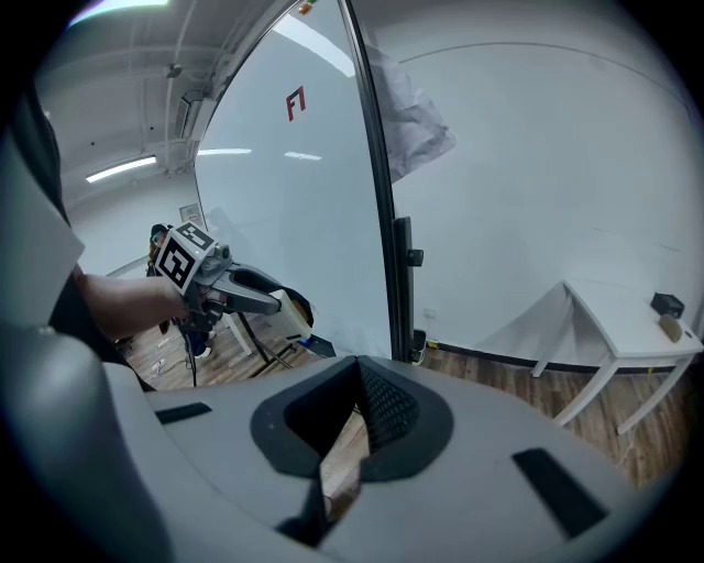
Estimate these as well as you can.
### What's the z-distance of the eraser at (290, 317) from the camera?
About 26.1 cm

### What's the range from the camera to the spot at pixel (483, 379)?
About 90.5 cm

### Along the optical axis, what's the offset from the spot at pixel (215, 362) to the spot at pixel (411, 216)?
About -41.3 cm

